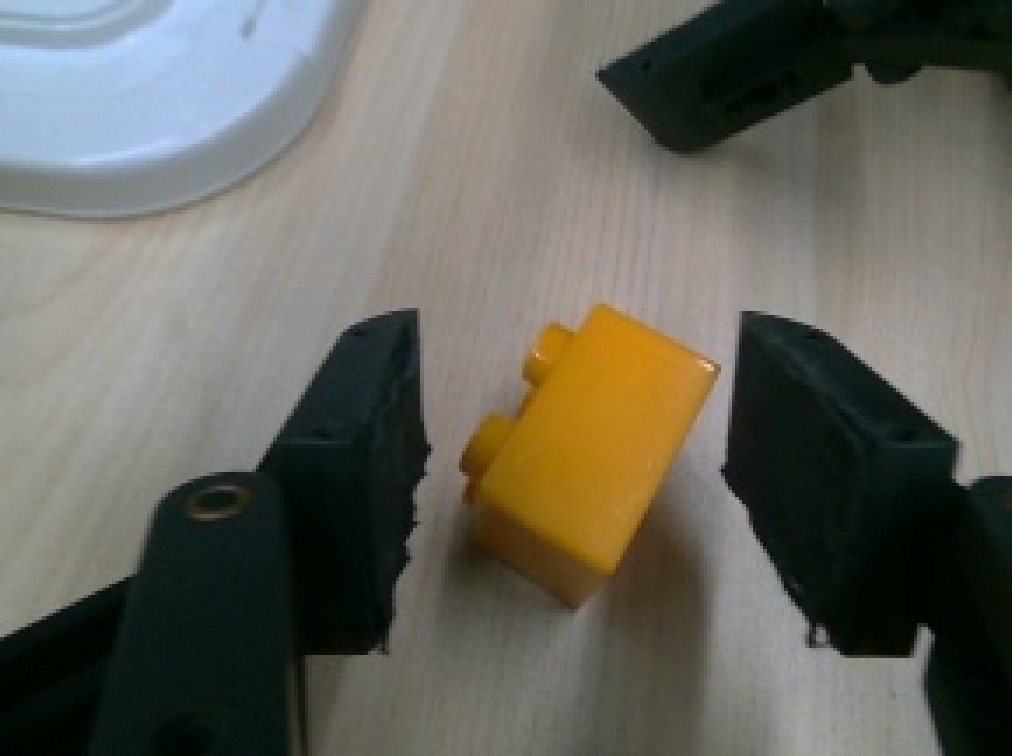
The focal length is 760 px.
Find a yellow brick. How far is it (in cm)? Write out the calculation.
Position in the image: (586, 442)
Edges: (515, 415), (657, 492)
Apparent span = √((657 - 515)² + (492 - 415)²) = 162 px
True span ≈ 2.0 cm
Depth = focal length × true span / apparent span = 760 × 2.0 / 162 = 9.4 cm
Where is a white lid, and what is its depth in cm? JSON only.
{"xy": [71, 57], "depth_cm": 15.6}
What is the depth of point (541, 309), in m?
0.14
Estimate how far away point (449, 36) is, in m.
0.17
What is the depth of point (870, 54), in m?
0.12
